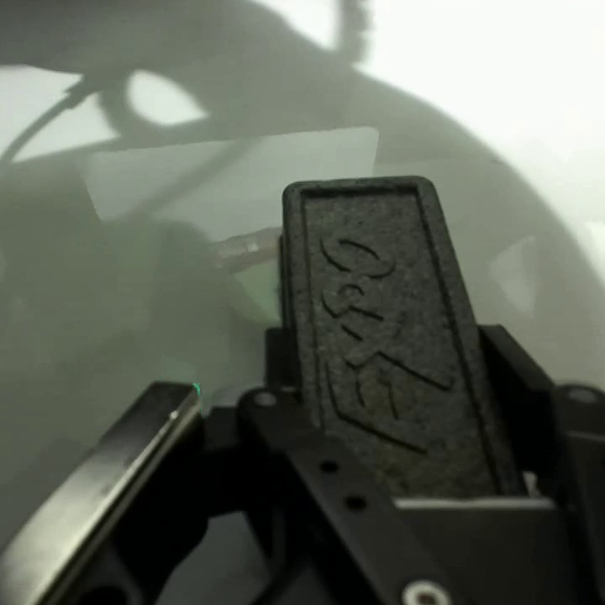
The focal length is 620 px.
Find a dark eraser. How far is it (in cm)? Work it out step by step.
Position in the image: (379, 277)
Edges: (298, 368), (474, 320)
Span in the image = √((474 - 298)² + (368 - 320)²) = 182 px
Real span ≈ 4.7 cm
Distance = focal length · real span / span in the image = 620 · 4.7 / 182 = 16.0 cm
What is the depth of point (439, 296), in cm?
16.4
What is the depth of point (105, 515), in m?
0.09
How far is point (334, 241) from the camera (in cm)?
17.7
